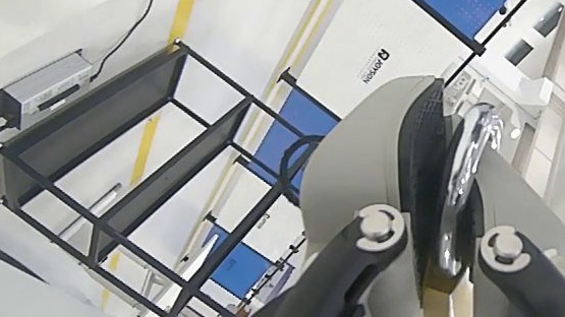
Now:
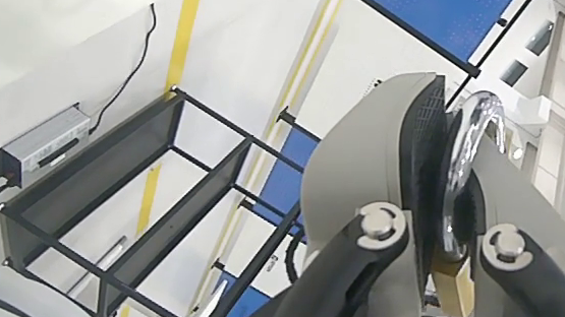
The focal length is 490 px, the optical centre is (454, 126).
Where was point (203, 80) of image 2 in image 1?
[207, 35]
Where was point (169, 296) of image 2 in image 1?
[160, 245]
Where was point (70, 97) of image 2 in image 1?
[74, 43]
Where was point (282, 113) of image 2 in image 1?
[284, 74]
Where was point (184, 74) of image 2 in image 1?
[189, 28]
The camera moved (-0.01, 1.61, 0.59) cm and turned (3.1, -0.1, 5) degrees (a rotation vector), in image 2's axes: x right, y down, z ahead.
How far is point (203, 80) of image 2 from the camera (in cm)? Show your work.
In image 1: (207, 35)
Lens distortion: small
Corrected for the turn = (207, 35) rotated by (-3.1, 0.1, -5) degrees = (204, 84)
Parallax in y = 84 - 80 = 4 px, too small to triangulate
Depth ~ 243.0 cm
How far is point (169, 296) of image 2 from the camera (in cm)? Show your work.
In image 1: (160, 245)
Lens distortion: too large to triangulate
Depth ~ 406.6 cm
